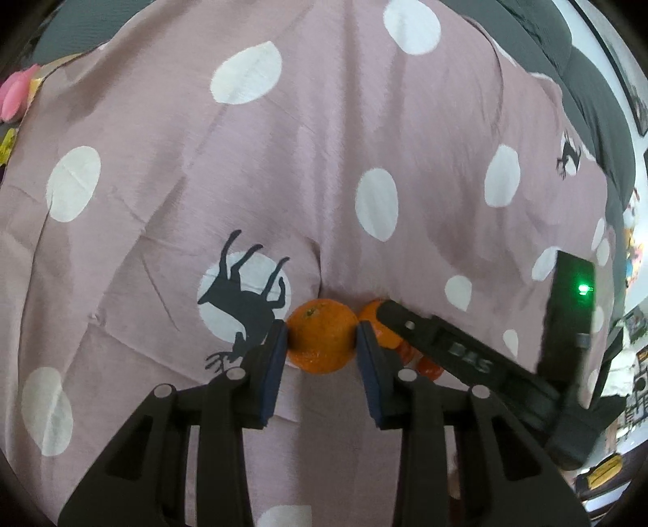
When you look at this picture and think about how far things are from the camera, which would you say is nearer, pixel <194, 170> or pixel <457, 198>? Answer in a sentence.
Pixel <194, 170> is closest.

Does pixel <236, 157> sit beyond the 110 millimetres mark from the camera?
yes

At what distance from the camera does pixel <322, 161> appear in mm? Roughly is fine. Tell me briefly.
Close to 175 millimetres.

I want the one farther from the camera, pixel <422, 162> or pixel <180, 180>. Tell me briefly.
Pixel <422, 162>, by depth.

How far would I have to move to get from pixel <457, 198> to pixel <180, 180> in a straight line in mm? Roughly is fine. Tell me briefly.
Roughly 272 millimetres in a straight line.

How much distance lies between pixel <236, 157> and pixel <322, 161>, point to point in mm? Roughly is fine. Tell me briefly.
Just about 66 millimetres.

